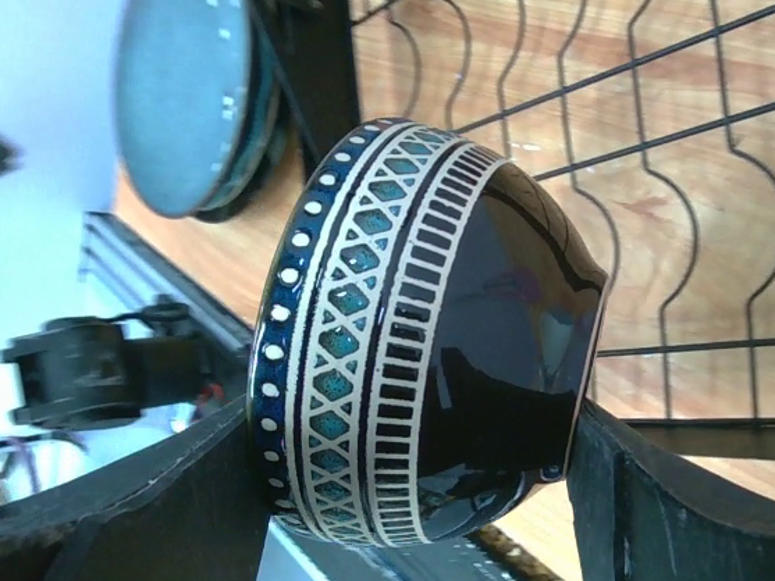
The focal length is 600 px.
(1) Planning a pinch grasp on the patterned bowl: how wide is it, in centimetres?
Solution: 6.7 centimeters
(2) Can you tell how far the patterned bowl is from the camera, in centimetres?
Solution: 10.8 centimeters
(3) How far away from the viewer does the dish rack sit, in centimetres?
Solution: 24.7 centimeters
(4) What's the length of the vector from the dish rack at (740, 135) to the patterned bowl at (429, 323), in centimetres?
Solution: 20.3 centimeters
